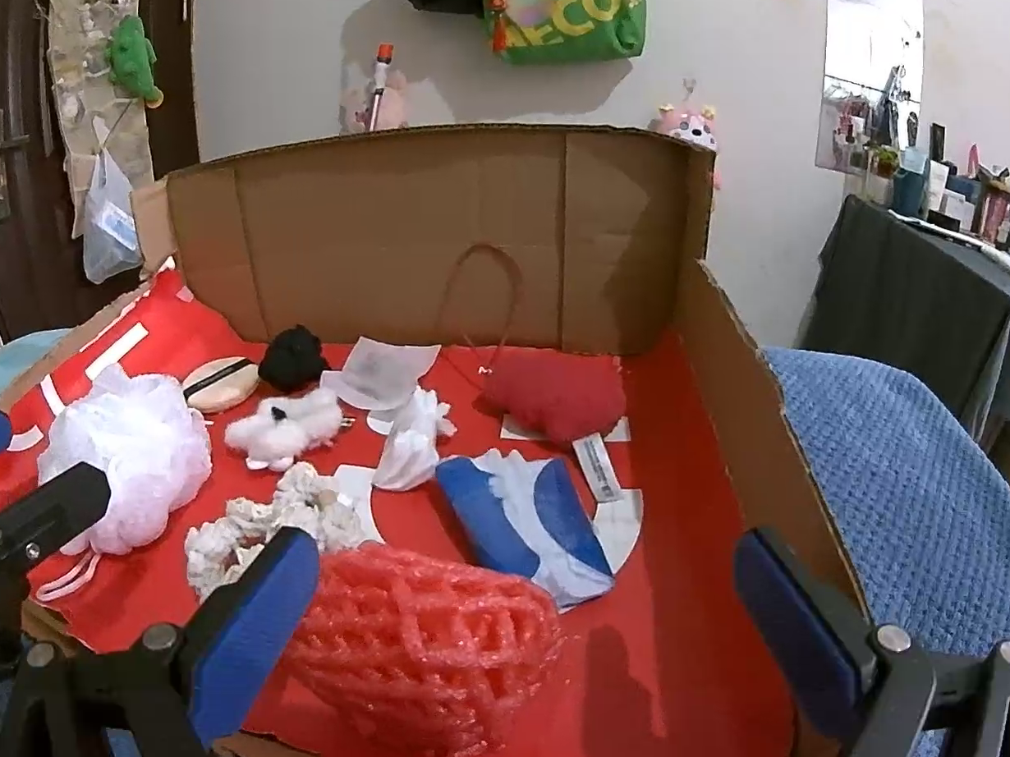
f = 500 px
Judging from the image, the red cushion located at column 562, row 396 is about 7.2 centimetres long.
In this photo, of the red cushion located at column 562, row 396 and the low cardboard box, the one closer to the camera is the red cushion.
